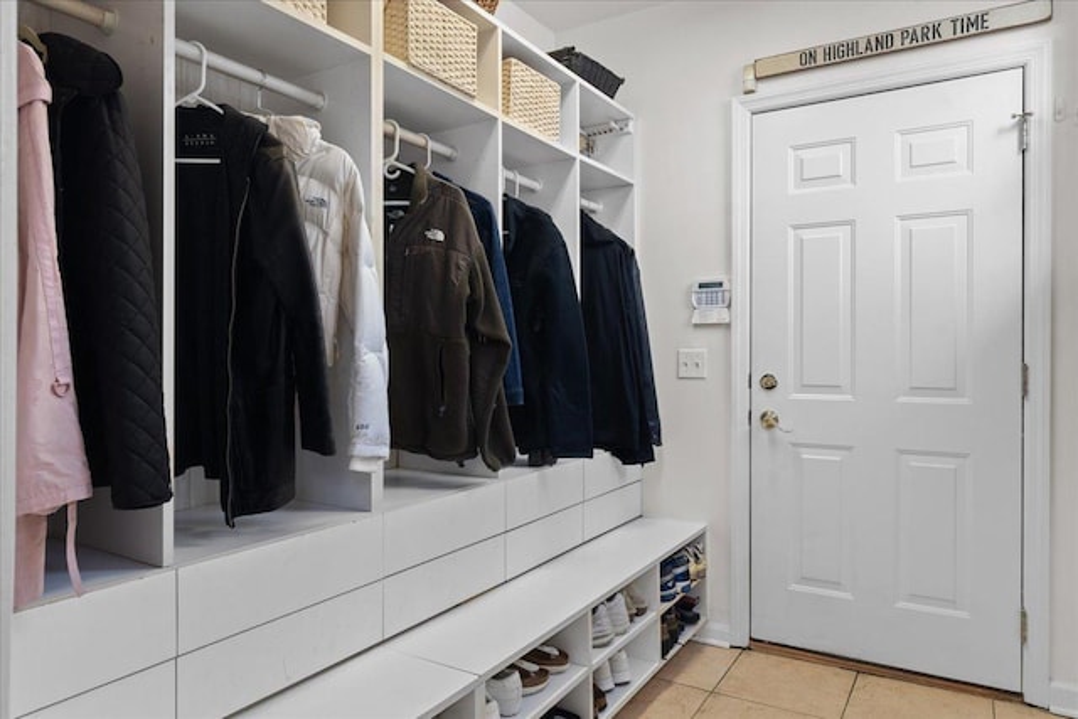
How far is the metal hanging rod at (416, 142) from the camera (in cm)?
203.1
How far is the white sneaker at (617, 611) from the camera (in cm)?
224.2
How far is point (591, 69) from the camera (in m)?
2.756
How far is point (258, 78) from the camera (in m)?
1.593
